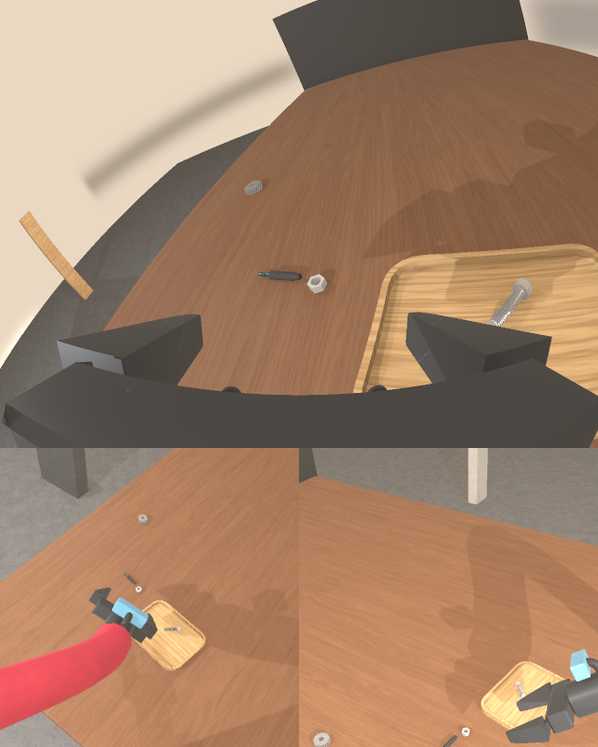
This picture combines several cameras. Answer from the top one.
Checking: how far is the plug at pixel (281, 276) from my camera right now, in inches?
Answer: ~10 in.
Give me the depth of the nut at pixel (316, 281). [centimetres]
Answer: ~23 cm.
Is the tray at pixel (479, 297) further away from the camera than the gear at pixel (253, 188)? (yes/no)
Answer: No.
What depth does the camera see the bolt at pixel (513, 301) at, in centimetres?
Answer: ~13 cm.
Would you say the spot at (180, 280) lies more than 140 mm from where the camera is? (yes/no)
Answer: Yes.
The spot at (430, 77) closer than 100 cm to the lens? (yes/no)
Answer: Yes.
